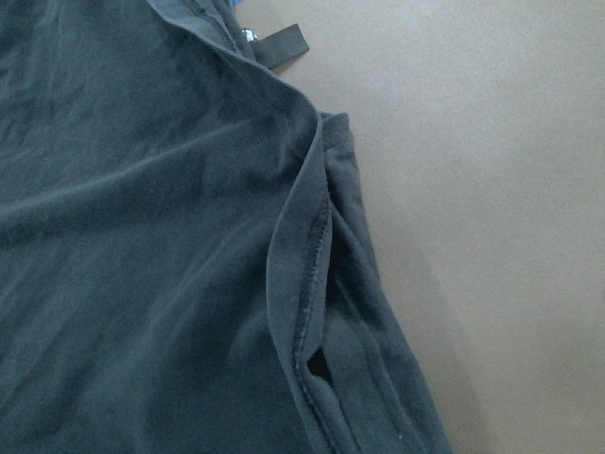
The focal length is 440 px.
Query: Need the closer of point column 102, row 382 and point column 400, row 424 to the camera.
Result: point column 400, row 424
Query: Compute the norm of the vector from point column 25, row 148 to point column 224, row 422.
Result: roughly 230 millimeters
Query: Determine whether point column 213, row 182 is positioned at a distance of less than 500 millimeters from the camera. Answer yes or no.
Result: yes
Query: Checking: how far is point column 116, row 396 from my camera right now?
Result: roughly 217 millimeters
